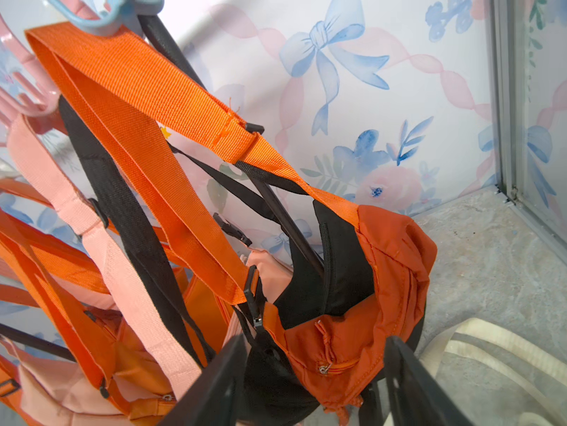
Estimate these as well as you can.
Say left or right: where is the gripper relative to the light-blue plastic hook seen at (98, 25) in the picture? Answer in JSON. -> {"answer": "right"}
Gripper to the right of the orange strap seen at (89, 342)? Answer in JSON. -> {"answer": true}
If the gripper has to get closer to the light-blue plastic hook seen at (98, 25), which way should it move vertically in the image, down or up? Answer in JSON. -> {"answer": "up"}
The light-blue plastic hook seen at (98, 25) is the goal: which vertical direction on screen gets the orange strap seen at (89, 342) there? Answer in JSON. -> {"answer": "up"}
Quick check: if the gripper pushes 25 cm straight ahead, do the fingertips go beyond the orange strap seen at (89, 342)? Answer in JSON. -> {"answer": true}
